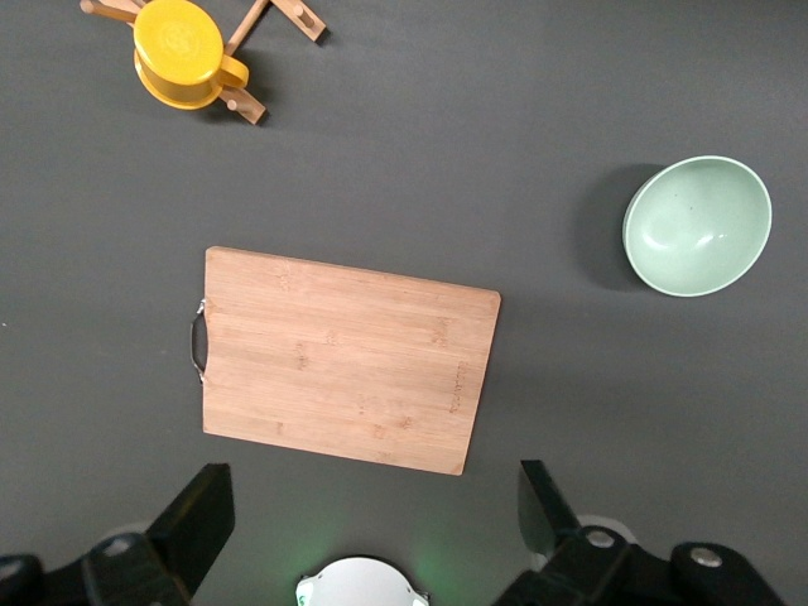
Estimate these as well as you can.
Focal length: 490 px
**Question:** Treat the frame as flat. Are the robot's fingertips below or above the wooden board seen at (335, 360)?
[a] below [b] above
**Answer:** a

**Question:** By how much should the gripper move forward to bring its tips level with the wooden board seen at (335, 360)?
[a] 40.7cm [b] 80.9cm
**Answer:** a

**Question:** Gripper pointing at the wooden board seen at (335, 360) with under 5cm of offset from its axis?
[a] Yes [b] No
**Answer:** b

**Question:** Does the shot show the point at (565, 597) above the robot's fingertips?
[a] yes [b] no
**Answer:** b

